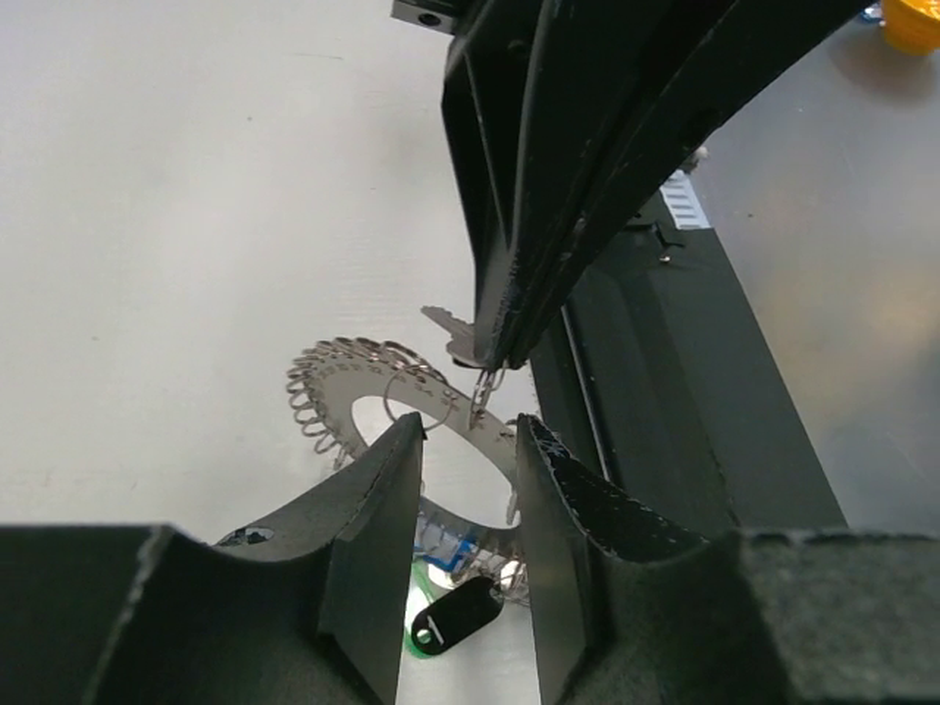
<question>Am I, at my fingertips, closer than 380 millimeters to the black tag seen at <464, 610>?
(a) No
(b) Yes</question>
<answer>b</answer>
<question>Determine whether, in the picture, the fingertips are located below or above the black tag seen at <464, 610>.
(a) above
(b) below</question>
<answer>a</answer>
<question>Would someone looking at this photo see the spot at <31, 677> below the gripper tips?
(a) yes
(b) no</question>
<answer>a</answer>
